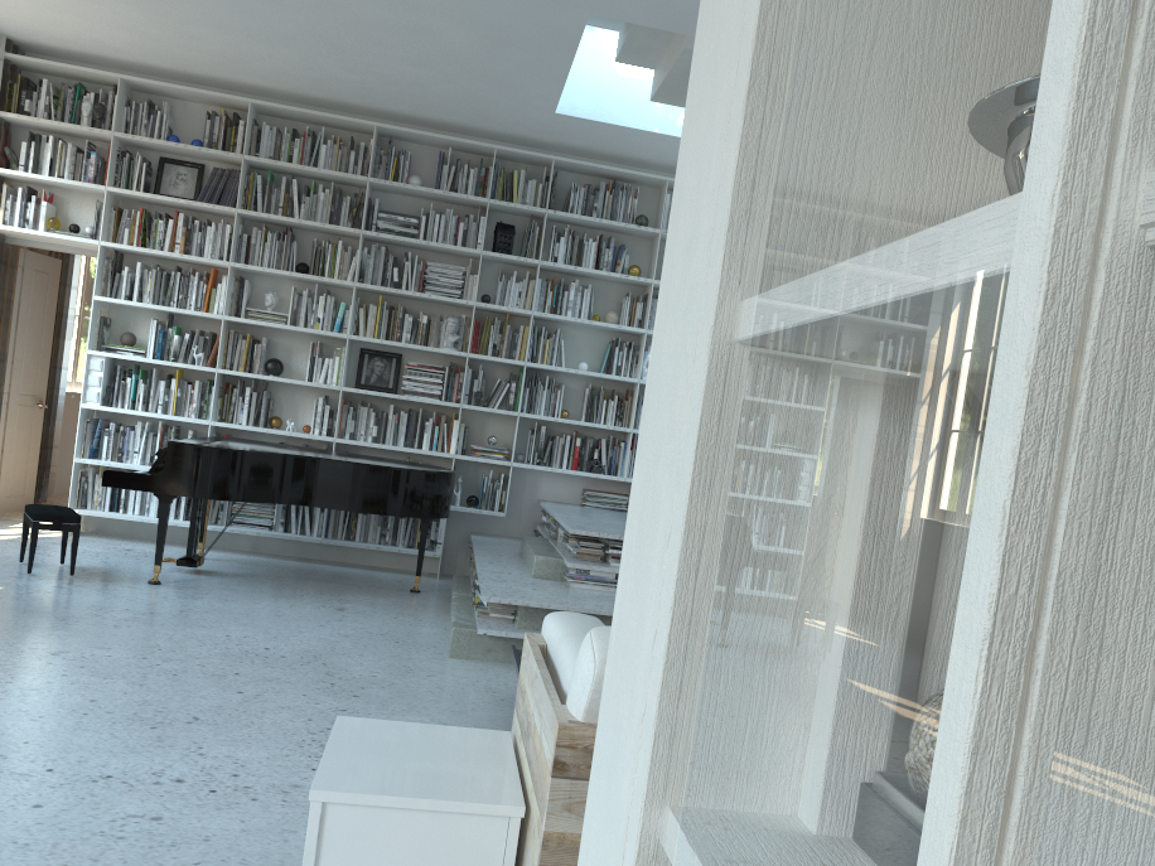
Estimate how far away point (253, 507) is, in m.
8.01
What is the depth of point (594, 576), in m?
6.26
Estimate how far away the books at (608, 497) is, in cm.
844.8
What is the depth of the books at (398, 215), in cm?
805.4
